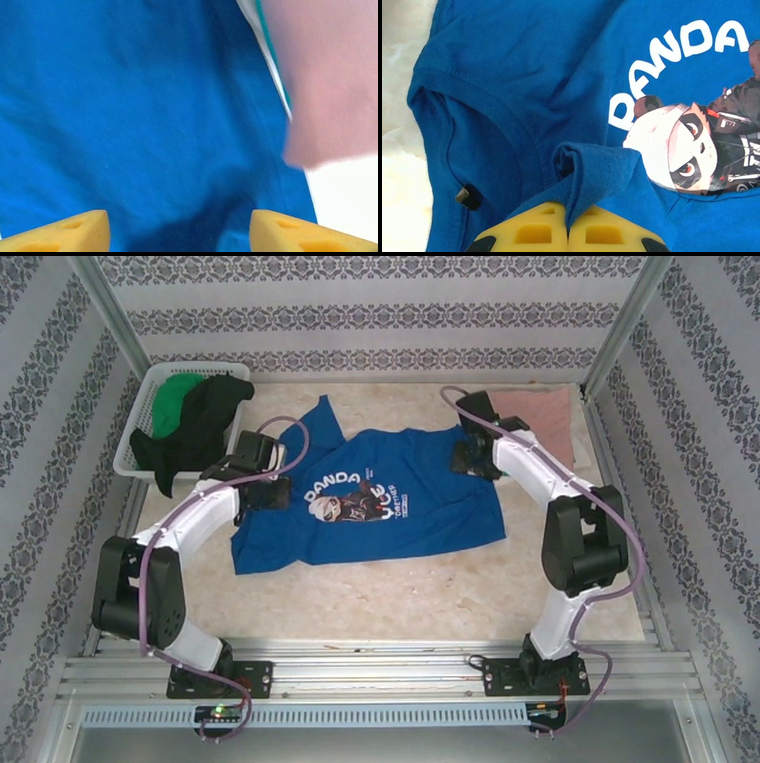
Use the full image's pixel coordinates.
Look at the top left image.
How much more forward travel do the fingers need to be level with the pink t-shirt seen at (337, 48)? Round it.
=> Close to 4 cm.
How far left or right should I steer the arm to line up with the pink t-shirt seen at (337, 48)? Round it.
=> 6 cm right.
